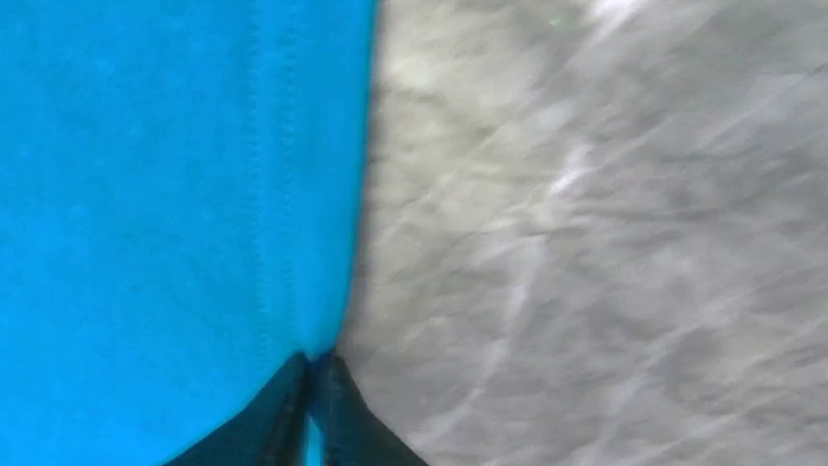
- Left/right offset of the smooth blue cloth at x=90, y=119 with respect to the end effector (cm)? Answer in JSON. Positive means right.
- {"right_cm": -4.4}
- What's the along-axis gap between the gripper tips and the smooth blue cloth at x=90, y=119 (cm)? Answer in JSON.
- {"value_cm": 2.4}
